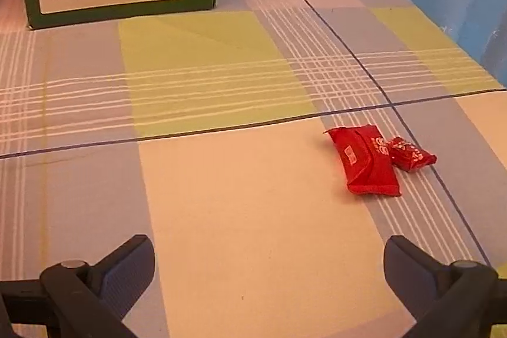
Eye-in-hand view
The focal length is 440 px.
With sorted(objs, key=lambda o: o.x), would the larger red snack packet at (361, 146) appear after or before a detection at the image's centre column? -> after
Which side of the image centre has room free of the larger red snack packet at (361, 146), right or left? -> left
